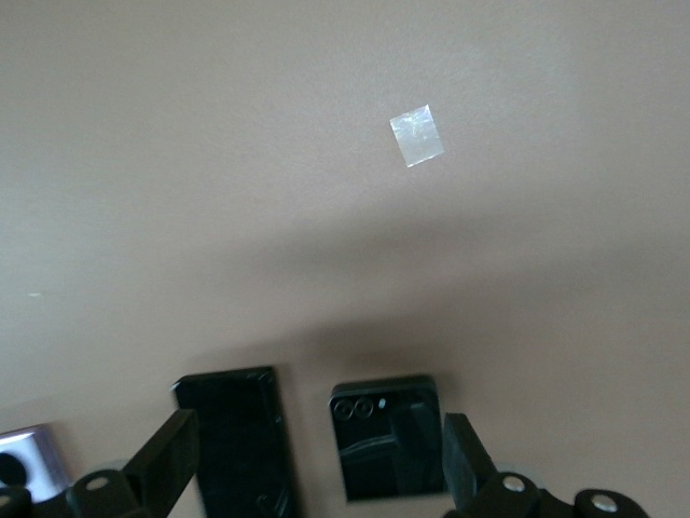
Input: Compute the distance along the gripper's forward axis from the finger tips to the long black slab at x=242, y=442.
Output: Approx. 0.118 m.
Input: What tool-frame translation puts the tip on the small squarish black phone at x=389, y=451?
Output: The small squarish black phone at x=389, y=451 is 0.038 m to the right, 0.073 m down and 0.108 m forward.
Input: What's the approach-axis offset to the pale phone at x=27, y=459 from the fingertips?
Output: Still 0.129 m.
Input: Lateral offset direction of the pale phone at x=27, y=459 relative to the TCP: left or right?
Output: Left, that's it.
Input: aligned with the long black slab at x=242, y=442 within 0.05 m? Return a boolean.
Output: false
